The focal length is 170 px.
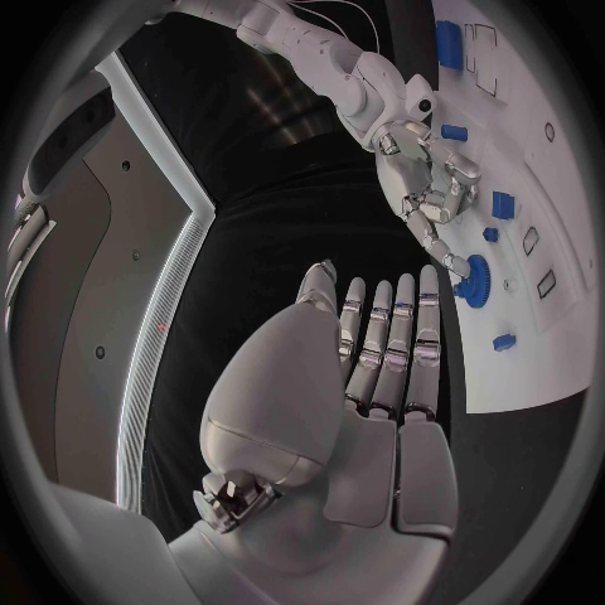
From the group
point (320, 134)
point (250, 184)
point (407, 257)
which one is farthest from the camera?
point (250, 184)

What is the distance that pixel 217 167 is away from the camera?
1174mm

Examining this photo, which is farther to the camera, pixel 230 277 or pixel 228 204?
pixel 228 204

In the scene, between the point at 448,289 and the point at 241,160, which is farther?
the point at 241,160

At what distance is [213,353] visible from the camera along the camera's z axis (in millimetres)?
860

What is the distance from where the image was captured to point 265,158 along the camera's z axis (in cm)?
107.8

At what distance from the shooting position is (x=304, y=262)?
818 mm

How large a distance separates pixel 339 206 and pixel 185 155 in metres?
1.44

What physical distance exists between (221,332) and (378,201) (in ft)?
3.31

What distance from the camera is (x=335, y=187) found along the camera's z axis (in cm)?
93.6

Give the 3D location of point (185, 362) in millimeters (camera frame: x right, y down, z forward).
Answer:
(-758, 302, 929)

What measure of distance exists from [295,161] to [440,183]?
3.537 ft

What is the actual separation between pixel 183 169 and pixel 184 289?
87.6 centimetres

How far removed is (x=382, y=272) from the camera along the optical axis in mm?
646

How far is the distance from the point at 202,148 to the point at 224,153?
0.771ft

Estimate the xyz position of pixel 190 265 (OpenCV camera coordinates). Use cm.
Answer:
(-94.4, -25.2, 124.4)

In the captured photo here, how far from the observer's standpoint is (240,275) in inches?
38.00

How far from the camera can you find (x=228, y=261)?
1056 mm

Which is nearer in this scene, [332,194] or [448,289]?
[448,289]

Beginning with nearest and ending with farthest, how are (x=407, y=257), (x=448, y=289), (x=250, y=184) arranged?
(x=448, y=289)
(x=407, y=257)
(x=250, y=184)

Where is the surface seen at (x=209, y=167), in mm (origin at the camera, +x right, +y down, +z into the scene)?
(-816, -937, 1182)

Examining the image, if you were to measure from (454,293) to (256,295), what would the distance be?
0.81m

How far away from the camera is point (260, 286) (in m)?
0.88
